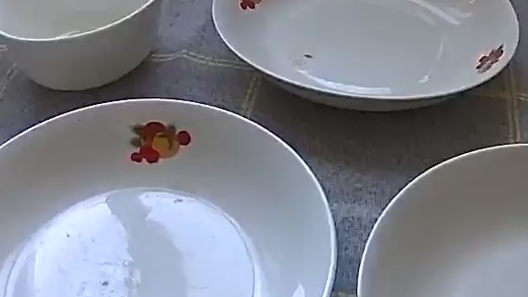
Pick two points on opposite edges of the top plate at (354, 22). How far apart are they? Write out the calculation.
Actual size ≈ 17.8 cm
Opposite edges: (212, 5), (516, 41)
Size in pixels = √((516 − 212)² + (41 − 5)²) = 306 px
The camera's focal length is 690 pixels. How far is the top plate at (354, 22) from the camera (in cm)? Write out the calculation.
Depth = focal length × actual size ÷ size in pixels = 690 × 17.8 ÷ 306 = 40.1 cm
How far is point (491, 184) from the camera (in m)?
0.309
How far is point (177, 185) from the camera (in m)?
0.328
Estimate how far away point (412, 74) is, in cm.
39.1
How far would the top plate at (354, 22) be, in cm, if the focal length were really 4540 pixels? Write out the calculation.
Depth = focal length × actual size ÷ size in pixels = 4540 × 17.8 ÷ 306 = 264.1 cm
